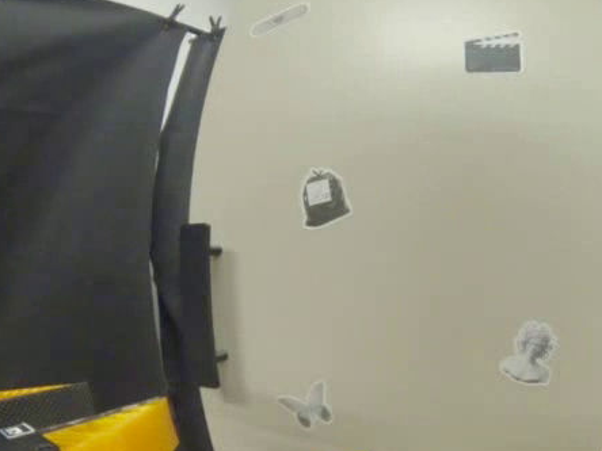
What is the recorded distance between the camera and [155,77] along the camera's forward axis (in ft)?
3.378

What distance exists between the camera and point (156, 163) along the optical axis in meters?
1.048

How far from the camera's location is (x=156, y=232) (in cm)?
102.4

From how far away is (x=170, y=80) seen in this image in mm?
1070
